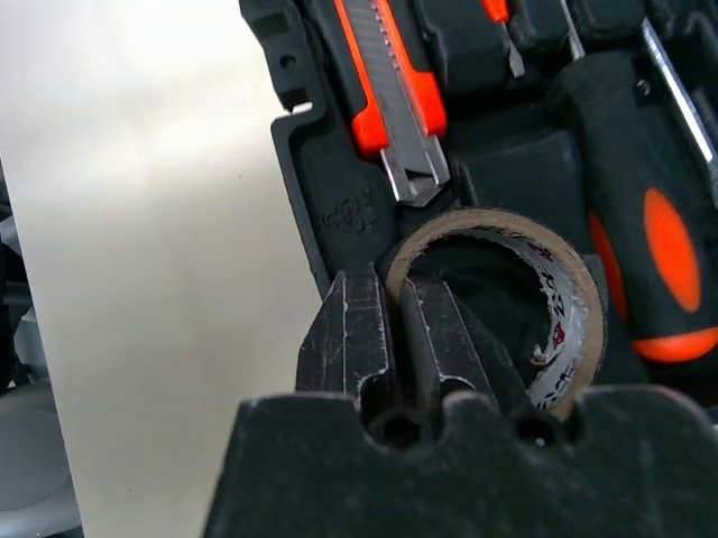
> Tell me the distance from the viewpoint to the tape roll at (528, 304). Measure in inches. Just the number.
4.7
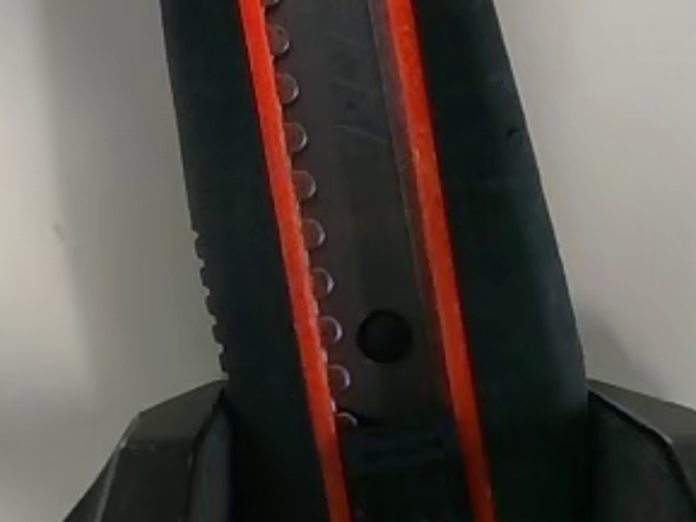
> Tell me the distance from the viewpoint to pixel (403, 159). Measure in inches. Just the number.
3.6
